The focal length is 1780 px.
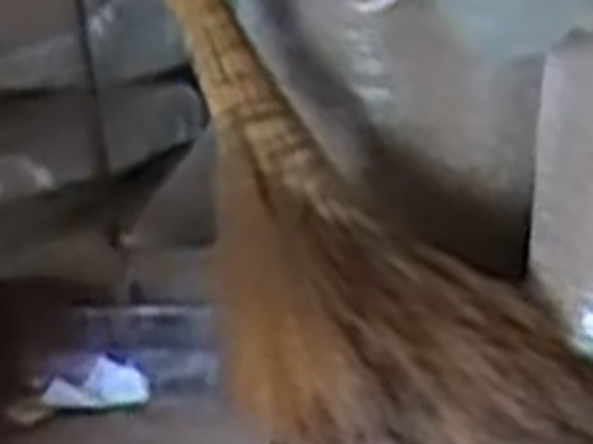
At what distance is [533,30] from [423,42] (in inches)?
7.88

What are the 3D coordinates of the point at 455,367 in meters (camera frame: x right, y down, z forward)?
(0.119, 0.109, 1.341)

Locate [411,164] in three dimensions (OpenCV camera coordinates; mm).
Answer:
(95, -48, 1485)

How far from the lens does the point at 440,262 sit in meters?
1.41

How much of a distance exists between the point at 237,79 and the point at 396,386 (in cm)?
29.6

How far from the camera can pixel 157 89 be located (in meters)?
1.72

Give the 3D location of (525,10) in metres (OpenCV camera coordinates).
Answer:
(0.172, -0.159, 1.333)

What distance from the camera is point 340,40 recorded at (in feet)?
4.94

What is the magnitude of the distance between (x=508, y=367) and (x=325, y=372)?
0.16m

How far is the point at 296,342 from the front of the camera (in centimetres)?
128.8

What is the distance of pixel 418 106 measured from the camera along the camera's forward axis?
1.55 meters

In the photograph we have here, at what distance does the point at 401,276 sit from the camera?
1.38m

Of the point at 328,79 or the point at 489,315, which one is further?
the point at 328,79

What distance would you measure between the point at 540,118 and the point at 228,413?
34.3 centimetres

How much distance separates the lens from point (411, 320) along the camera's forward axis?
4.428ft

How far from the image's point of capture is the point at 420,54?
1.53m

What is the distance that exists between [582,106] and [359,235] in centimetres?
20.1

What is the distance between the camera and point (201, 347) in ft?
4.83

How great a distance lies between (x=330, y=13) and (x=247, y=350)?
0.33m
